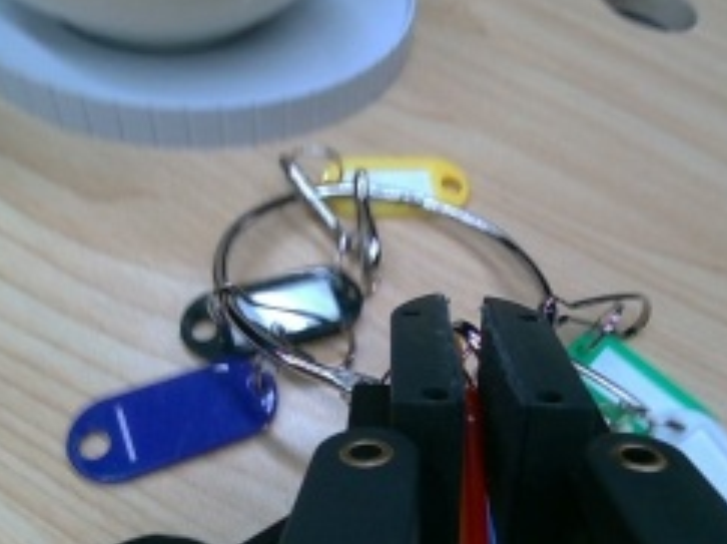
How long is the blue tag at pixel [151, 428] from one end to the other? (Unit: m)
Probably 0.047 m.
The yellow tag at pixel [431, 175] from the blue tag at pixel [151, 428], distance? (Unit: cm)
Roughly 11.8 cm.
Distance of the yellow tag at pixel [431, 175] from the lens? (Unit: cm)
About 21.3 cm from the camera.
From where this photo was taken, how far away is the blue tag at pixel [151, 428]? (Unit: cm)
The depth is 14.9 cm.
